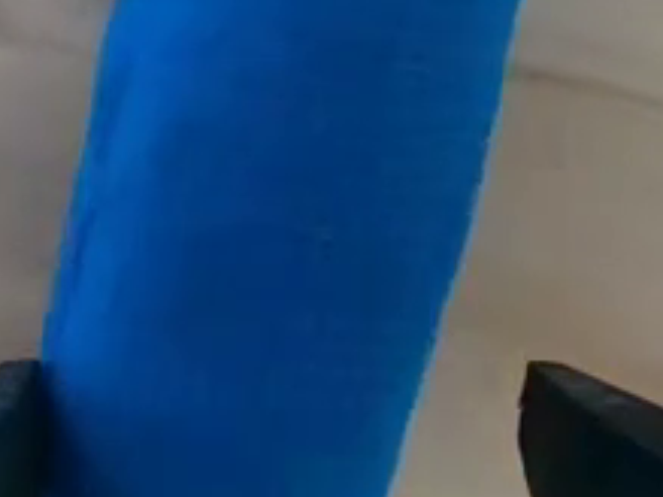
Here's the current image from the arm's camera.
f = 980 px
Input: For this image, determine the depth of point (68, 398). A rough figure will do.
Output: 4 inches
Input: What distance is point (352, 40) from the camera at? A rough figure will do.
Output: 3 inches
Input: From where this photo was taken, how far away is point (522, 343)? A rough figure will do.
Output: 5 inches
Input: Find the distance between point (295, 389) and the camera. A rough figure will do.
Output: 4 inches
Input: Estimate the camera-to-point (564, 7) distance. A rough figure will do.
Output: 5 inches
